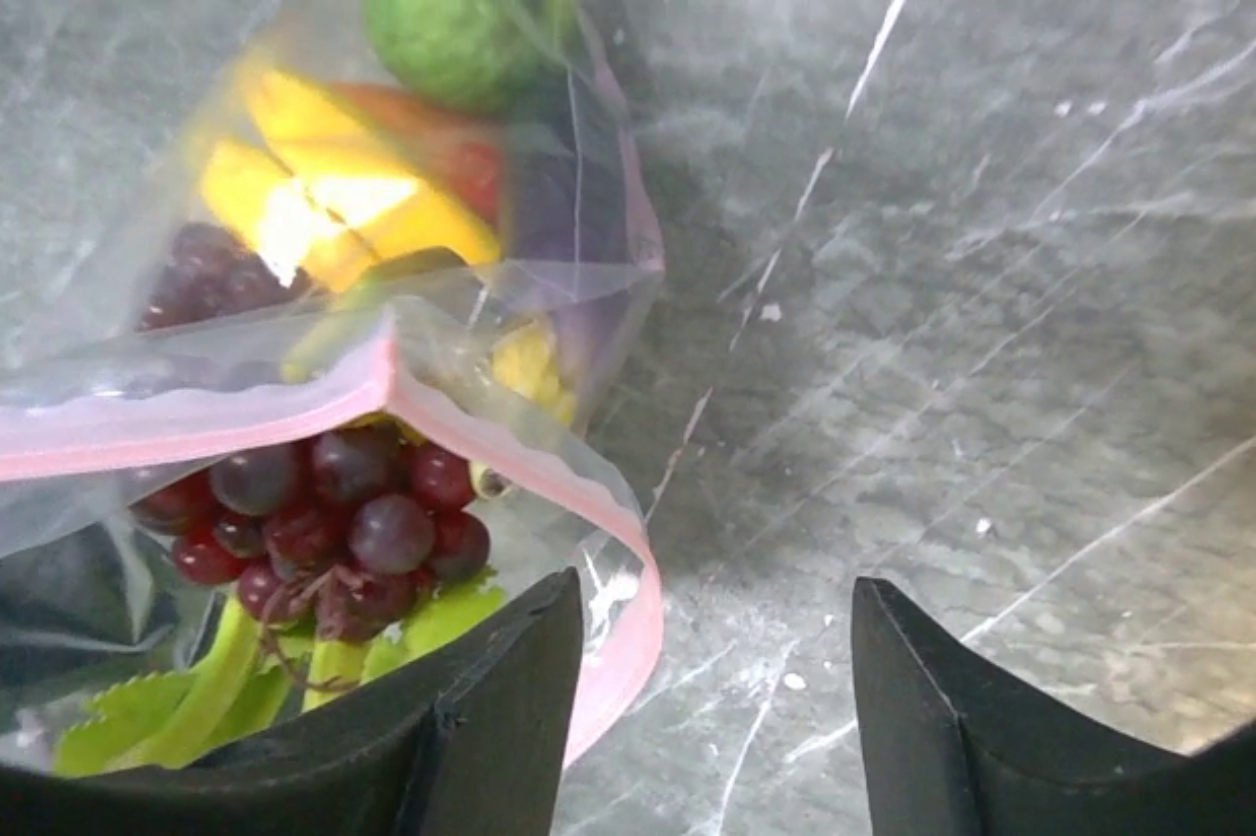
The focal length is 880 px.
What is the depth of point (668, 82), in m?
0.342
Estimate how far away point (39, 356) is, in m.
0.478
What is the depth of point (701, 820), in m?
0.363
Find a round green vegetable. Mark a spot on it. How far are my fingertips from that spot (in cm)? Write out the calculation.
Where the fingertips would meet: pixel (718, 594), depth: about 14.9 cm
Round green vegetable: pixel (465, 49), depth: about 29.5 cm
Ahead = object depth - fingertip depth = 29.5 - 14.9 = 14.6 cm
Right of the fingertips: about -9.1 cm
Down from the fingertips: about -16.5 cm
Distance = sqrt(ahead^2 + right^2 + down^2) = sqrt(14.6^2 + (-9.1)^2 + (-16.5)^2) = 23.8 cm
